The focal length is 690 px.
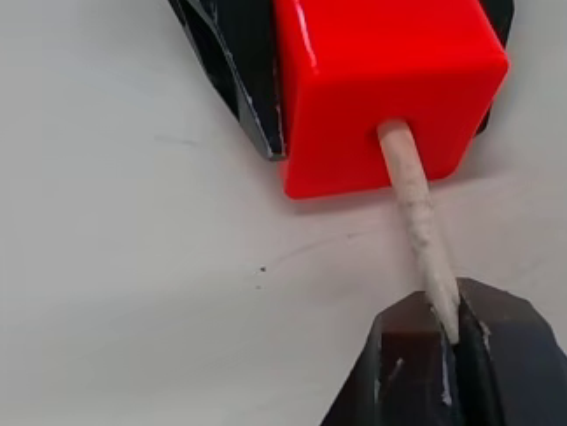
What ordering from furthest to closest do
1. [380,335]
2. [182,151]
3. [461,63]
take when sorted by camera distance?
[182,151]
[461,63]
[380,335]

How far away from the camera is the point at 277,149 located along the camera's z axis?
105mm

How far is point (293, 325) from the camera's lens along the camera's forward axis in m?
0.10

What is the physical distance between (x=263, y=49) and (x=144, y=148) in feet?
0.10

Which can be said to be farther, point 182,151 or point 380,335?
point 182,151

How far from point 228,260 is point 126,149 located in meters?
0.03

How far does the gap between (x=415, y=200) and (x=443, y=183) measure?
2.1cm

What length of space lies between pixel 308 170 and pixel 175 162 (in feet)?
0.08

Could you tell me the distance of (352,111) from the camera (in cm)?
9.9

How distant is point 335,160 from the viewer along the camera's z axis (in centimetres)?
10.6

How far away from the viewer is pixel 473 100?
0.330 ft

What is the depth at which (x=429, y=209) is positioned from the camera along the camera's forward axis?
0.313 ft

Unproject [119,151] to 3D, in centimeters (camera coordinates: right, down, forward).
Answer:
(-2.7, -1.0, 12.0)

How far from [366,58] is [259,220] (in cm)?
3.3

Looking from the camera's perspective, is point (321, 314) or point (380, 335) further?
point (321, 314)

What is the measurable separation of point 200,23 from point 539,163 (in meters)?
0.06

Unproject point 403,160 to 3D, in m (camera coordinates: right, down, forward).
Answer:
(0.017, -0.008, 0.098)

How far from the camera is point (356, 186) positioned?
0.11 m

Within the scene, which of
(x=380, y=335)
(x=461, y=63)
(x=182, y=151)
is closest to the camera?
(x=380, y=335)

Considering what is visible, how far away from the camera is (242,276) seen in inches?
4.26

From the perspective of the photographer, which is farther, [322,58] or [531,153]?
[531,153]

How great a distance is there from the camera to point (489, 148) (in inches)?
4.60

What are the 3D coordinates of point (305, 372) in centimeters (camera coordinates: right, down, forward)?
(0.3, 2.3, 10.0)
